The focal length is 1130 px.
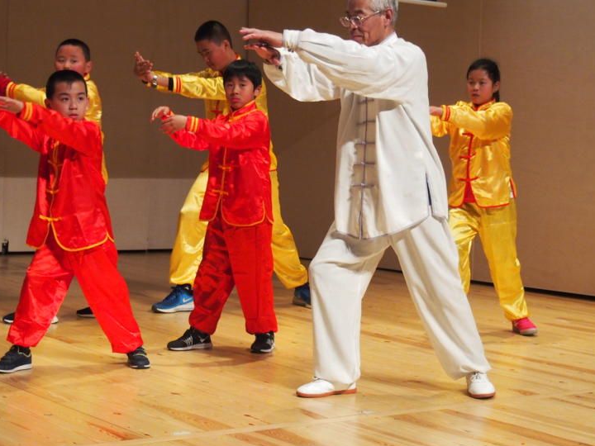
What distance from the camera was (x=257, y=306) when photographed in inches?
180

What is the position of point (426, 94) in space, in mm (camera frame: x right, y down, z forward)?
(436, -436, 3830)

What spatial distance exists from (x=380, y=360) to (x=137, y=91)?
4.66 metres

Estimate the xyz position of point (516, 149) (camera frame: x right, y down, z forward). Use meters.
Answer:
(1.41, -0.48, 7.26)

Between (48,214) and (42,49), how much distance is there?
4.48m

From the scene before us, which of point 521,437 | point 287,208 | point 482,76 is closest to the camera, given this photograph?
point 521,437

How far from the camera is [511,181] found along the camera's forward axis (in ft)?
17.8

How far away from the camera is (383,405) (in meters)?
3.76

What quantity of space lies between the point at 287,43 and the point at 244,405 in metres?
1.18

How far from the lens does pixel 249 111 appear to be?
4.48m

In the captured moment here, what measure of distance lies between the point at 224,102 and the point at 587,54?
8.33ft

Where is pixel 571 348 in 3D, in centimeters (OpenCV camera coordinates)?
(123, 57, 506)

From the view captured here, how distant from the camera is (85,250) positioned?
4.02 metres

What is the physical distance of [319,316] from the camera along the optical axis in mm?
3812

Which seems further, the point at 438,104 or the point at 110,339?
the point at 438,104

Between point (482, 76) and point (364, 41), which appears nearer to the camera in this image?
point (364, 41)

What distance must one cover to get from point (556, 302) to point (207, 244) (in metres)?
2.86

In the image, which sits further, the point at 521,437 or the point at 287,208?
the point at 287,208

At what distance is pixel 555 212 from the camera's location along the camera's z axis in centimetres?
708

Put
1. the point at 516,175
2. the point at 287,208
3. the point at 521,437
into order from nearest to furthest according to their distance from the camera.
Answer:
the point at 521,437 → the point at 516,175 → the point at 287,208

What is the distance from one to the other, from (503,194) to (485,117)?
475 millimetres

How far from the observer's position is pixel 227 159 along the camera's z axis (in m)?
4.58

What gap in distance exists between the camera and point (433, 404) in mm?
3803
